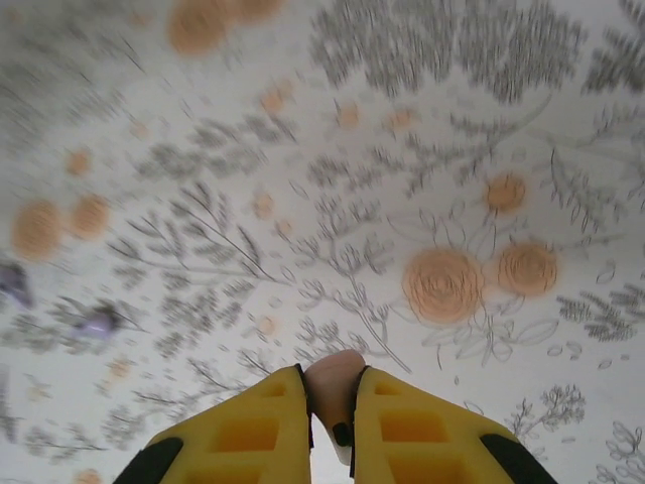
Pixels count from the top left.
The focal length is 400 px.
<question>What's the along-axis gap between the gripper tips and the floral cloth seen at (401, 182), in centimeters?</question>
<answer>That'd be 13.4 cm.</answer>
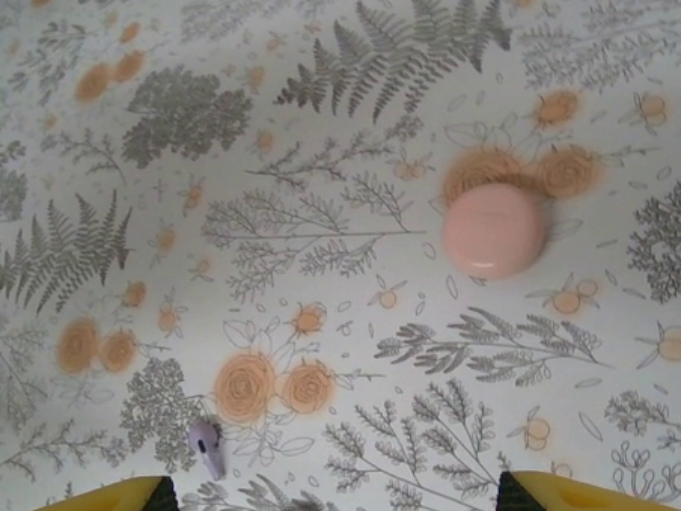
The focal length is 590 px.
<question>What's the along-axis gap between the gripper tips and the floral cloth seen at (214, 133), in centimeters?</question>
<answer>That'd be 35.4 cm.</answer>
